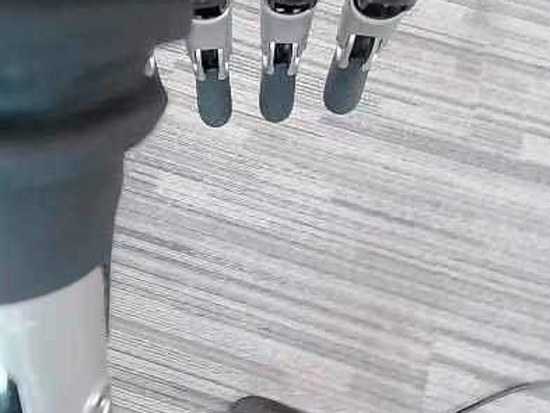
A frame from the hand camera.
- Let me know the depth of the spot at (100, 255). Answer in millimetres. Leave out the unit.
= 57
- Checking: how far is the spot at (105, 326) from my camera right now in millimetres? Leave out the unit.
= 64
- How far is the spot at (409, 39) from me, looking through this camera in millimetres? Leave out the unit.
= 715
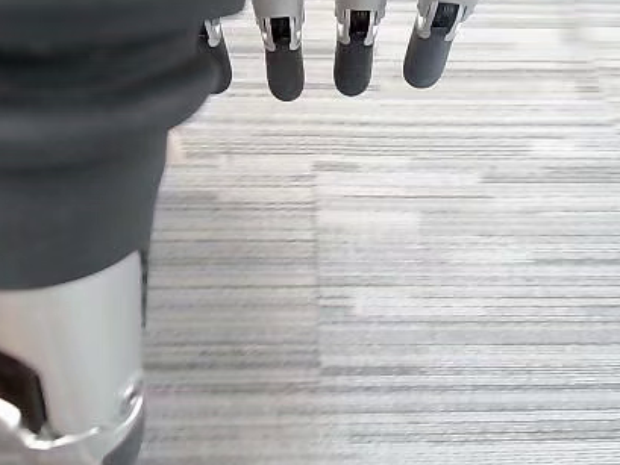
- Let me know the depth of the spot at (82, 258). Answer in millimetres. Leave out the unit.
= 58
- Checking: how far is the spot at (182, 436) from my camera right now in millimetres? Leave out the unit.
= 503
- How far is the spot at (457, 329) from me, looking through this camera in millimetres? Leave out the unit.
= 584
